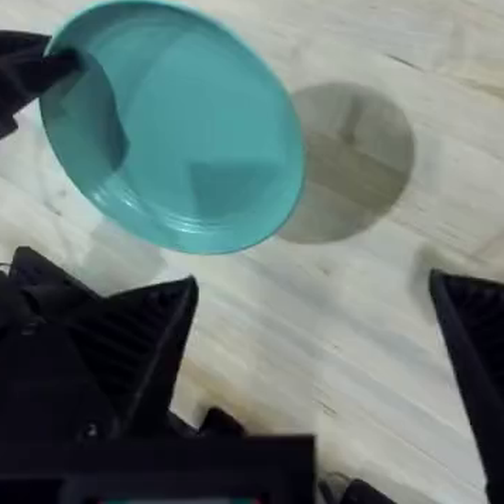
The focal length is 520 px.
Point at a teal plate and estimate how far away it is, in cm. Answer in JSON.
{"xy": [177, 136], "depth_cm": 34.3}
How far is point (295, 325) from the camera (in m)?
0.531
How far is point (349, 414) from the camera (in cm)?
51.5
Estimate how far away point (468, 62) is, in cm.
45.4
